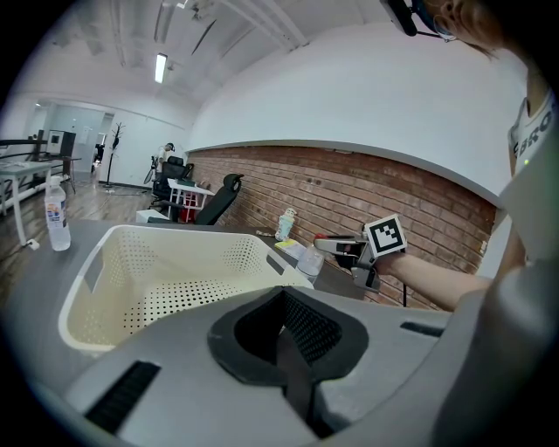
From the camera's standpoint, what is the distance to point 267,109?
39.84 inches

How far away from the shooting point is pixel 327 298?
0.079 m

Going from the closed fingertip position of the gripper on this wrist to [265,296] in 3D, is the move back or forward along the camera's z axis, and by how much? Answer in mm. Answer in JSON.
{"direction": "back", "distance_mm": 24}

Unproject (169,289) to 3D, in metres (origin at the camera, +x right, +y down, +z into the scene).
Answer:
(-0.270, 0.165, 0.244)

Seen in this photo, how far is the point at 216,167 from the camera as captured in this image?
6.113 ft

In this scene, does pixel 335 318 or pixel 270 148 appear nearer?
pixel 335 318

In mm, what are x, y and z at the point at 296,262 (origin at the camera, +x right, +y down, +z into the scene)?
(82, 206, 647)

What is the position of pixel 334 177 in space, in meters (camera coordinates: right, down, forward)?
(0.342, -0.275, 0.772)

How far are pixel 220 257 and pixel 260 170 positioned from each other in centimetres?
103.3

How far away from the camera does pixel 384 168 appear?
0.590 meters

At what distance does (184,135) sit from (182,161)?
181.2cm

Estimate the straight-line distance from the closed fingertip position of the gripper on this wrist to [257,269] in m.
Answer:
0.279

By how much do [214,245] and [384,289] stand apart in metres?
0.818

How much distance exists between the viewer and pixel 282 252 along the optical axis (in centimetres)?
70.2

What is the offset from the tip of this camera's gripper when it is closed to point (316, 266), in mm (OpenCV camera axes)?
(83, 60, 206)

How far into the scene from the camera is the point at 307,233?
871 mm

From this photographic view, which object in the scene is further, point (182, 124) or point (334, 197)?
point (182, 124)

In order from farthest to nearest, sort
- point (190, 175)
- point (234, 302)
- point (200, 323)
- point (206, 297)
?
point (190, 175)
point (206, 297)
point (234, 302)
point (200, 323)

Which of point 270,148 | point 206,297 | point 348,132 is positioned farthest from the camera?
point 270,148

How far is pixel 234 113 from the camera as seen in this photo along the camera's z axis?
55.96 inches

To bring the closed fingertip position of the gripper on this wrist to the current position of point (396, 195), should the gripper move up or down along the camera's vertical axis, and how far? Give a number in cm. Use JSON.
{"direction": "up", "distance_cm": 19.2}

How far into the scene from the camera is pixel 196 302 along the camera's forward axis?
250 mm

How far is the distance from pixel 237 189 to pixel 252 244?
2.975 ft

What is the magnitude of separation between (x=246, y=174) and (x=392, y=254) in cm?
137.8

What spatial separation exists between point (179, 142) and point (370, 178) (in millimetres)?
5001

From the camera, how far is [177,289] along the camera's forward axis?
257mm

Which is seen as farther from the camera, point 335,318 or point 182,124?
point 182,124
